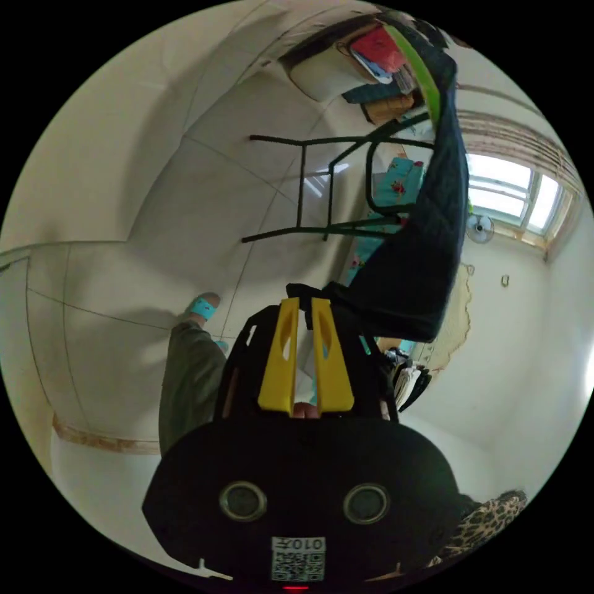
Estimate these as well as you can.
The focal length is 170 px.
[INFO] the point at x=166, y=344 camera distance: 59cm.
